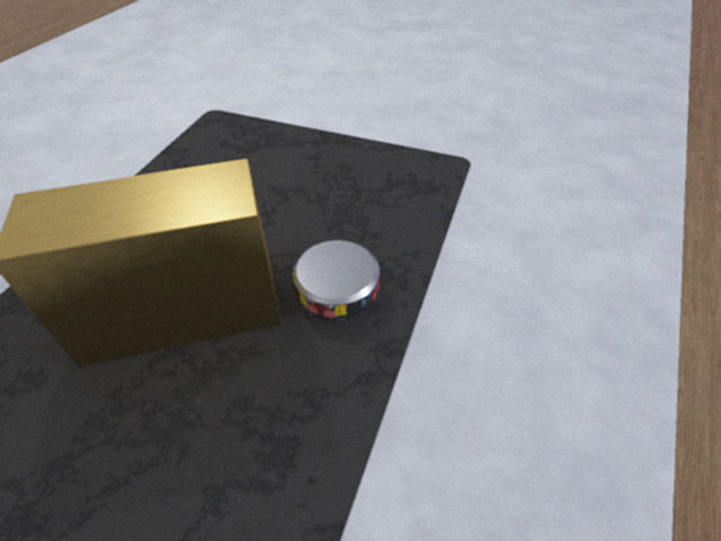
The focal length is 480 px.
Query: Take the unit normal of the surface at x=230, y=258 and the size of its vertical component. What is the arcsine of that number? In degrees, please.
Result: about 0°
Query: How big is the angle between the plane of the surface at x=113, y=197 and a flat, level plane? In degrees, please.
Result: about 0°
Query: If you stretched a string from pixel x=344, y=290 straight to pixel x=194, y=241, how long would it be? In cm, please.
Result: about 14.5 cm
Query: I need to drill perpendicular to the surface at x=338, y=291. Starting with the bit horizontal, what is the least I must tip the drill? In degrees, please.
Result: about 90°
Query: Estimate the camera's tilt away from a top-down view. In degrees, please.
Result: about 42°
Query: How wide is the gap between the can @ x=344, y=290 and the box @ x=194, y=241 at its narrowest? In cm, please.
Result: about 2.0 cm
